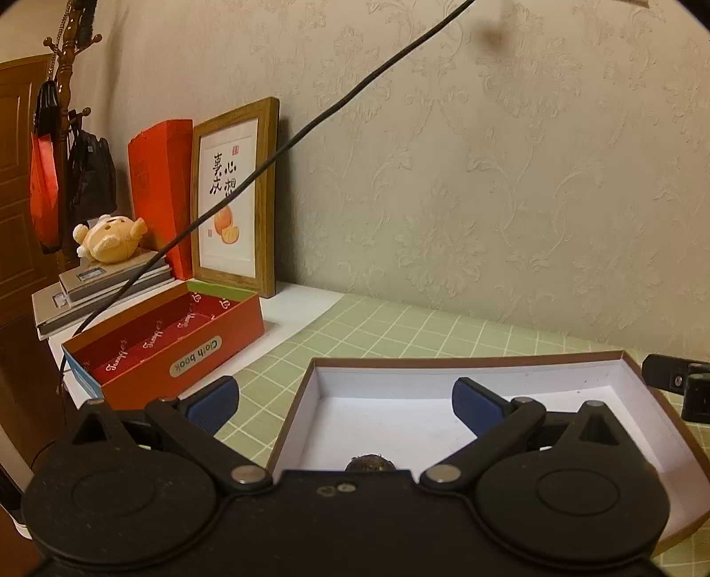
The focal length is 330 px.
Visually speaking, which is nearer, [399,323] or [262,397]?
[262,397]

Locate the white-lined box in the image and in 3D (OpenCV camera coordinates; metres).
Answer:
(444, 426), at (0.083, 0.110, 0.266)

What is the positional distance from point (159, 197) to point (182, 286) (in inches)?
11.86

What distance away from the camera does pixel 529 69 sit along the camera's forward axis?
0.971ft

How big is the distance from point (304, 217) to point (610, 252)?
1.618 feet

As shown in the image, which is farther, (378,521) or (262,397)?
(262,397)

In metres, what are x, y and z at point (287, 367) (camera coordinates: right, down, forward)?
(-0.069, 0.075, 0.364)

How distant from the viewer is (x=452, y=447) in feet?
0.797

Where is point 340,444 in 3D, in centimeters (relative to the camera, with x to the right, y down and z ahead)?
(-0.8, 12.0, 25.8)

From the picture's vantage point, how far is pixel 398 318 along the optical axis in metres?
0.450

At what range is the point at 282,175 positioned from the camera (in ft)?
1.853

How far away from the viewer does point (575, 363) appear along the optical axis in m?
0.269

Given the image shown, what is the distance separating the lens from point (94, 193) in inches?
31.87

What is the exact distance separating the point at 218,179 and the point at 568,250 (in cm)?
60.6

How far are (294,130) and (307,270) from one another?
25.8cm

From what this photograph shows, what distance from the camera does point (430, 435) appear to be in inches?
10.17

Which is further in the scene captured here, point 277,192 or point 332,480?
point 277,192

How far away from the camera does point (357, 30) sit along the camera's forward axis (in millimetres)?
384
